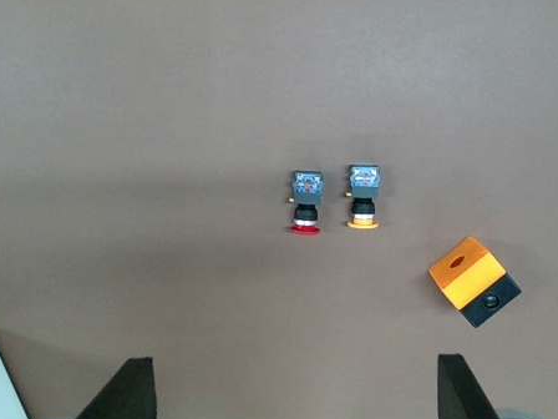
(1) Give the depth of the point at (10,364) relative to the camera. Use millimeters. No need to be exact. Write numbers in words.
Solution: Six hundred ninety-four millimetres
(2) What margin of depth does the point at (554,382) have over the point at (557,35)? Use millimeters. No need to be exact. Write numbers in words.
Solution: Ninety-six millimetres
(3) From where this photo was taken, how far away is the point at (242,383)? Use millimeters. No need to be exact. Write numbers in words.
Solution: Six hundred seventy-six millimetres
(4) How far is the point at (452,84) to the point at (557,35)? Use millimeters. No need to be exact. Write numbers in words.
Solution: One hundred thirty-nine millimetres
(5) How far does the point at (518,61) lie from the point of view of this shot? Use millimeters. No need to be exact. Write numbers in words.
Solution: Five hundred fifty-four millimetres
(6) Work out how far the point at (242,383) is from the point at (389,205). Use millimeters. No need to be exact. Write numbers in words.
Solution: Three hundred sixteen millimetres
